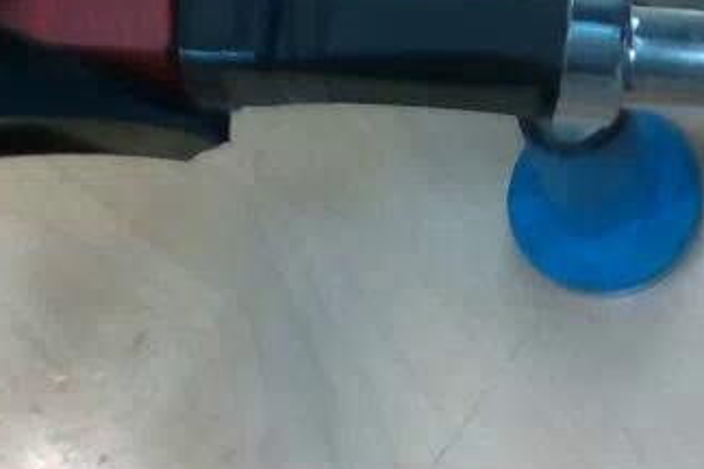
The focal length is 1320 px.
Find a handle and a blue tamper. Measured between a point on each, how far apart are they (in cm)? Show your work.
Handle: at (281, 27), depth ≈ 24.0 cm
Blue tamper: at (605, 207), depth ≈ 31.4 cm
Gap across the image ≈ 7.1 cm
Depth gap = 31.4 - 24.0 = 7.4 cm
Total distance = sqrt(gap across the image^2 + depth gap^2) = sqrt(7.1^2 + 7.4^2) = 10.3 cm
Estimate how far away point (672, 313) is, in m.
0.342
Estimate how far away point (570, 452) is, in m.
0.341
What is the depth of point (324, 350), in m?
0.362
